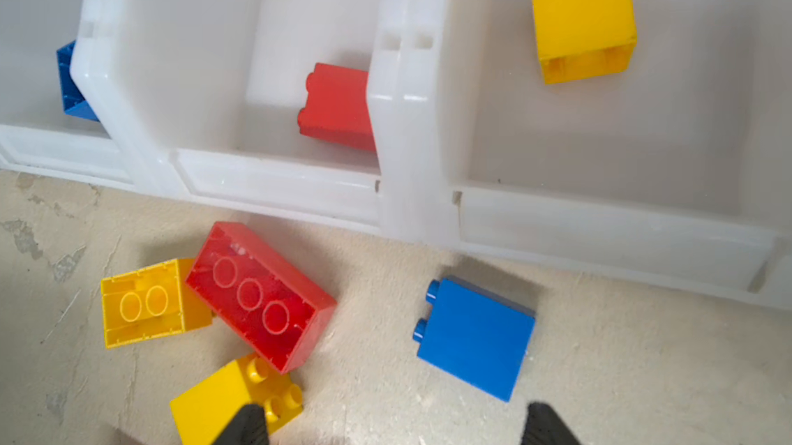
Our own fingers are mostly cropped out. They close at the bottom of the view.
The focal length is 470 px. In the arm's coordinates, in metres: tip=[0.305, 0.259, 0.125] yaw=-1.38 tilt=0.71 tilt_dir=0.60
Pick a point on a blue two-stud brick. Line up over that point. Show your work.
Blue two-stud brick: pixel (476, 336)
Spot straight below the gripper: (471, 350)
Gap right in the picture ~ 0.003 m
Gap up in the picture ~ 0.006 m
Picture right, in the arm's axes = (cos(yaw), sin(yaw)) = (cos(-1.38), sin(-1.38)) = (0.190, -0.982)
Picture up, in the arm's axes = (-sin(yaw), cos(yaw)) = (0.982, 0.190)
Move = gap right * picture right + gap up * picture up = 0.003 * (0.190, -0.982) + 0.006 * (0.982, 0.190) = (0.006, -0.002) m
Goal = tip + move = (0.305, 0.259) + (0.006, -0.002) = (0.311, 0.257) m
Length of the move = sqrt(0.006**2 + (-0.002)**2) = 0.006 m
Lined up already (within 0.02 m)? 0.006 < 0.02, so yes
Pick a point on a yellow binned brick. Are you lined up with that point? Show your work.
Yellow binned brick: pixel (581, 7)
Spot straight below the gripper: (471, 350)
Gap right in the picture ~ 0.047 m
Gap up in the picture ~ 0.113 m
Picture right, in the arm's axes = (cos(yaw), sin(yaw)) = (cos(-1.38), sin(-1.38)) = (0.190, -0.982)
Picture up, in the arm's axes = (-sin(yaw), cos(yaw)) = (0.982, 0.190)
Move = gap right * picture right + gap up * picture up = 0.047 * (0.190, -0.982) + 0.113 * (0.982, 0.190) = (0.120, -0.025) m
Goal = tip + move = (0.305, 0.259) + (0.120, -0.025) = (0.425, 0.234) m
Length of the move = sqrt(0.120**2 + (-0.025)**2) = 0.123 m
Lined up (within 0.02 m)? 0.123 >= 0.02, so no
